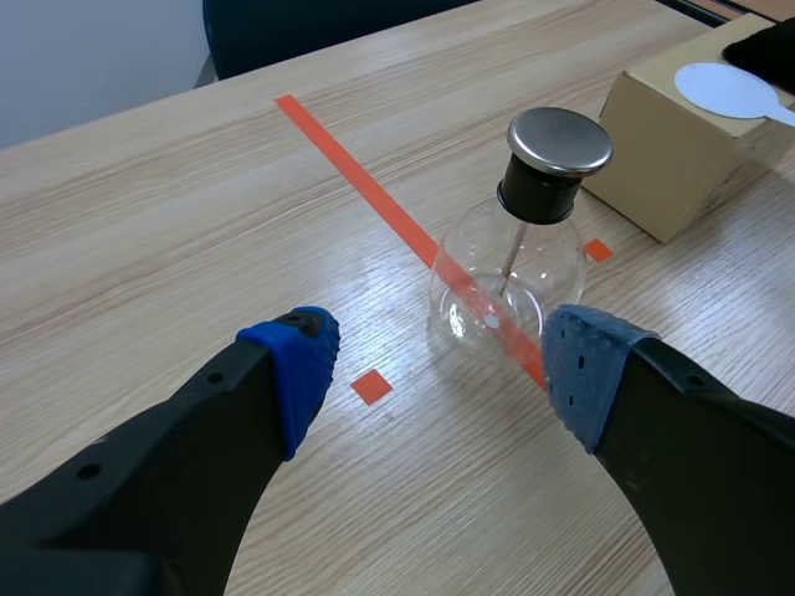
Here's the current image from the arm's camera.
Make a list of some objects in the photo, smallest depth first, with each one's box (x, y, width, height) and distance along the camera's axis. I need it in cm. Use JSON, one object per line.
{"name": "clear glass bottle", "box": [430, 108, 182, 256], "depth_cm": 26.5}
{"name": "white plastic spoon", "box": [675, 62, 120, 65], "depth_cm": 34.3}
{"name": "beige cardboard box", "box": [584, 15, 211, 227], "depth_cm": 35.5}
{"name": "dark chair", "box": [204, 0, 272, 79], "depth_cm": 53.2}

